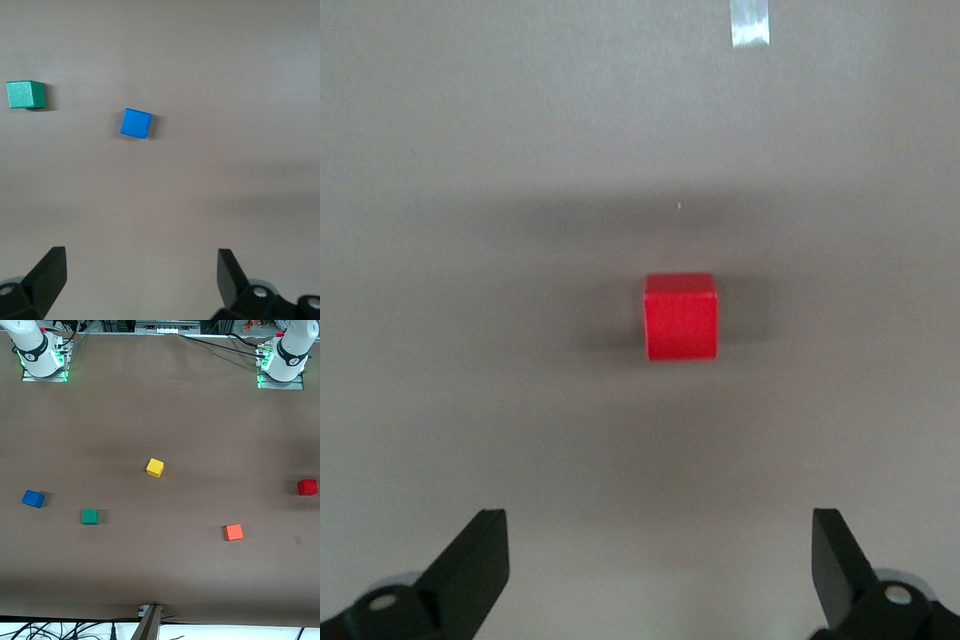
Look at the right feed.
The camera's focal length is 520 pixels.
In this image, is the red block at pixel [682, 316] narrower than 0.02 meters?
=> No.
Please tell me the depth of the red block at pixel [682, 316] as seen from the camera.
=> 34.3 centimeters.
